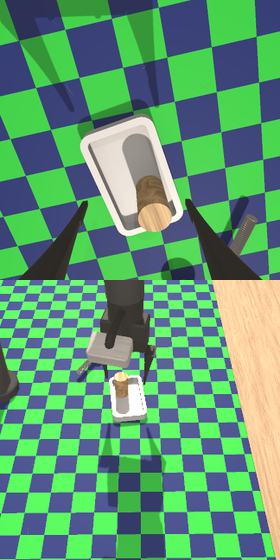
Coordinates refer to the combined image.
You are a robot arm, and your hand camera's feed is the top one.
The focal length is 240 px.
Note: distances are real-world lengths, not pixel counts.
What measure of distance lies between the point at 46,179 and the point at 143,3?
0.181 m

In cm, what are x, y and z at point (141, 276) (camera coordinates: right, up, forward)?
(0.2, -16.1, 27.8)

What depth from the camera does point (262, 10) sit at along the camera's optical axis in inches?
7.66

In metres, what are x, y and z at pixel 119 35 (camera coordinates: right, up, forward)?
(-0.017, 0.086, 0.195)

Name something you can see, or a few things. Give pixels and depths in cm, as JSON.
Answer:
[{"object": "bolt", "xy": [243, 234], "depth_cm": 24.3}, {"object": "tray", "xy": [127, 167], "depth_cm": 22.9}, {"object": "cylinder", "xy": [152, 204], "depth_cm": 18.8}]

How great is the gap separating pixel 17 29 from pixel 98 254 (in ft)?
0.772

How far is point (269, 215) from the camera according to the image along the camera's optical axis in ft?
0.853

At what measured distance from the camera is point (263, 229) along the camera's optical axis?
266 millimetres

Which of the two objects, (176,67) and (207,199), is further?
(207,199)

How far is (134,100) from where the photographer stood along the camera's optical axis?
21.2 cm

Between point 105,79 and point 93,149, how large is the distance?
6.5 centimetres

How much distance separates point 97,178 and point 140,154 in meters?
0.046

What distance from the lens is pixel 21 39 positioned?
192 mm

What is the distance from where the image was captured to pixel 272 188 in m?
0.249

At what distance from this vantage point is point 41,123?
0.214m

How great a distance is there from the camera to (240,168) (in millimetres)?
240
